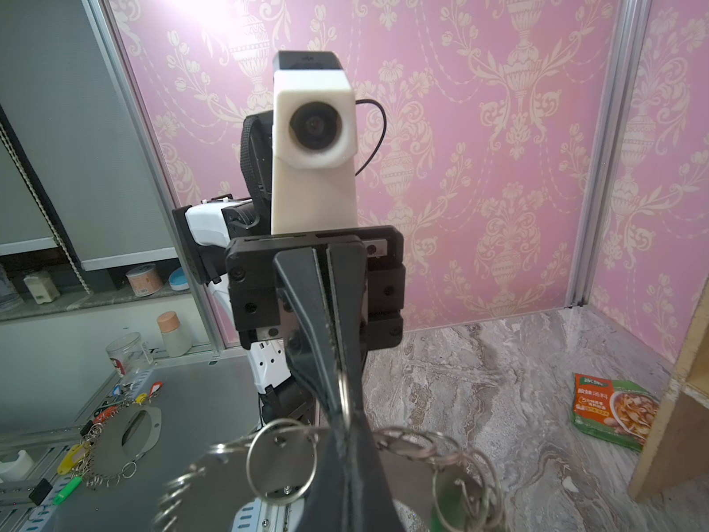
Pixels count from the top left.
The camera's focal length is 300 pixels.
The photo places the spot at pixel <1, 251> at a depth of 800 millimetres.
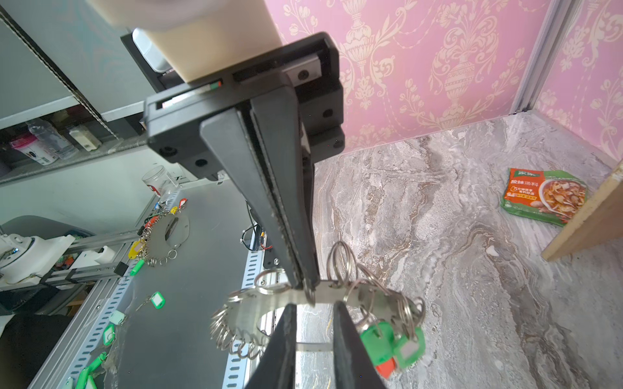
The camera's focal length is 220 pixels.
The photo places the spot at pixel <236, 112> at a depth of 98 millimetres.
